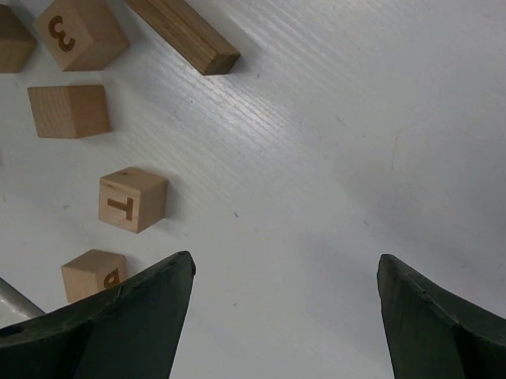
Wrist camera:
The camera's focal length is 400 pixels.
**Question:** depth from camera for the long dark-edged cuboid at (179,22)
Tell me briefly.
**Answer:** Looks like 19.5 centimetres.

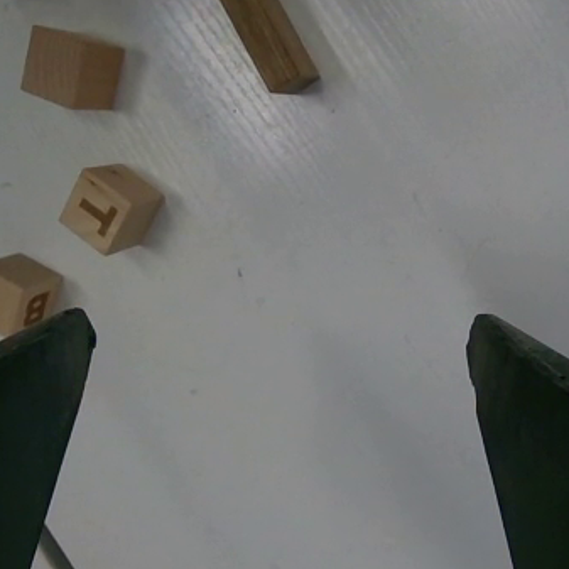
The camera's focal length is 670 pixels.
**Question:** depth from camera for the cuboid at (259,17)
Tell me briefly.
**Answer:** Looks like 25.9 centimetres.

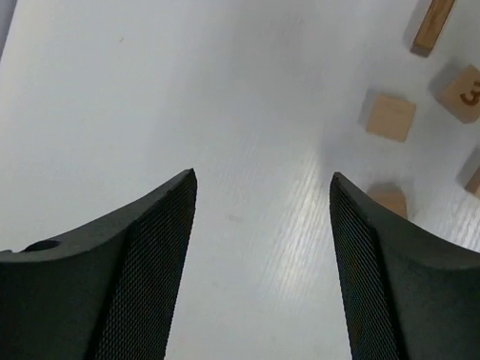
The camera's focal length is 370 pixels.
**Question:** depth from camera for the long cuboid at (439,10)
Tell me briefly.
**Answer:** Looks like 26.7 centimetres.

